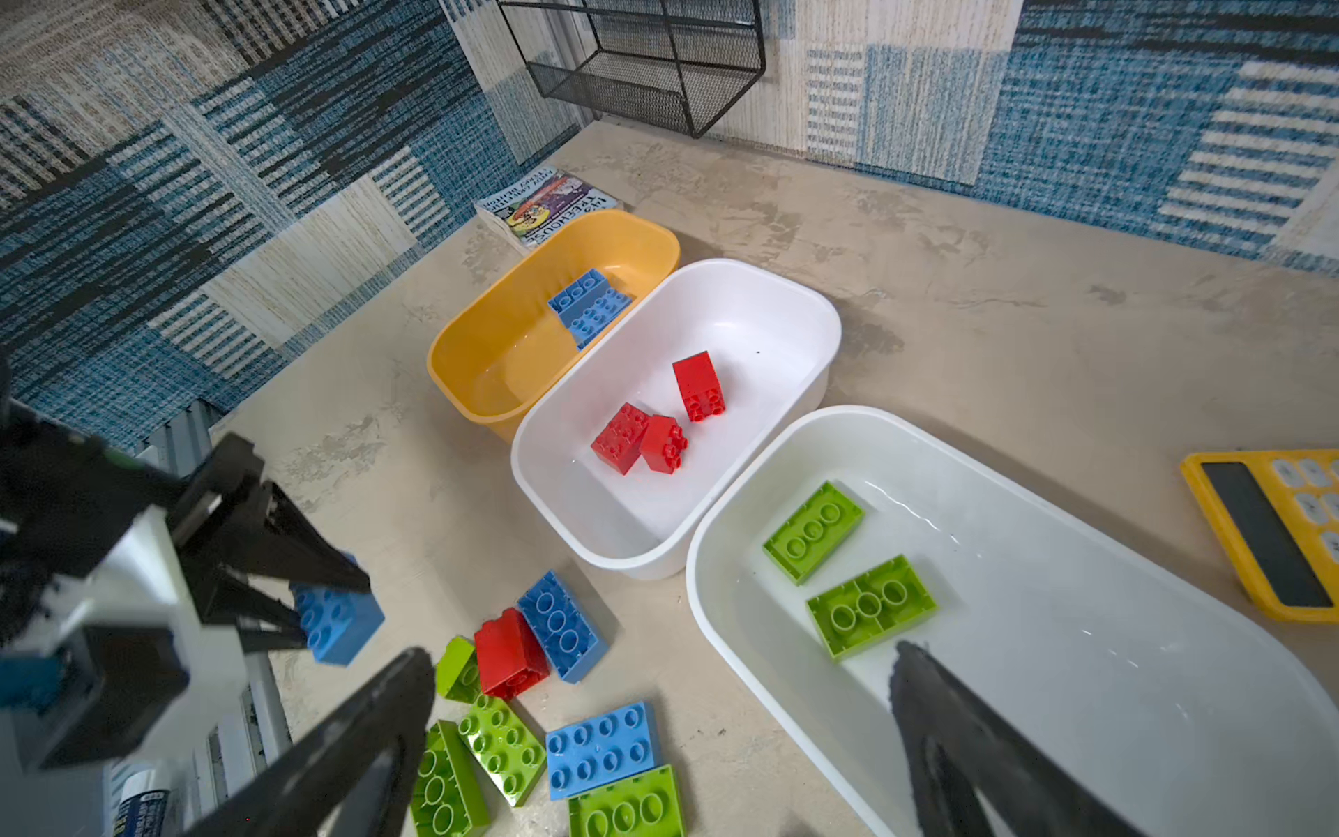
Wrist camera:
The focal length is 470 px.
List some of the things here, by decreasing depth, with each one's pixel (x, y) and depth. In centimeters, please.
book: [530, 210], 62.6 cm
yellow plastic bin: [494, 360], 50.6 cm
white plastic bin: [772, 341], 41.5 cm
red toy brick: [619, 443], 38.7 cm
red toy brick: [698, 382], 38.2 cm
red toy brick: [664, 441], 36.0 cm
green toy brick: [819, 526], 31.0 cm
green toy brick: [457, 672], 30.8 cm
red toy brick: [510, 659], 30.3 cm
green toy brick: [512, 756], 29.1 cm
green toy brick: [447, 800], 27.9 cm
green toy brick: [881, 602], 27.3 cm
white plastic bin: [1163, 701], 22.9 cm

